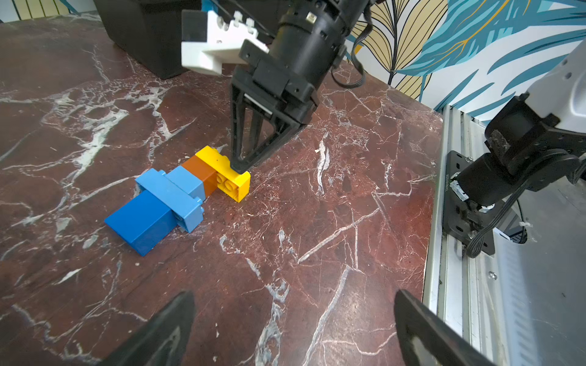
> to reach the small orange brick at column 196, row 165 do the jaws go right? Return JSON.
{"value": false}
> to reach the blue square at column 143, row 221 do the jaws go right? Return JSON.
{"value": false}
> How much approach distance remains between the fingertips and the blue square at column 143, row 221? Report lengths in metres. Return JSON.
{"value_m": 0.082}
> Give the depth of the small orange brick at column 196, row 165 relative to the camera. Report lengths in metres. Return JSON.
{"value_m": 0.224}
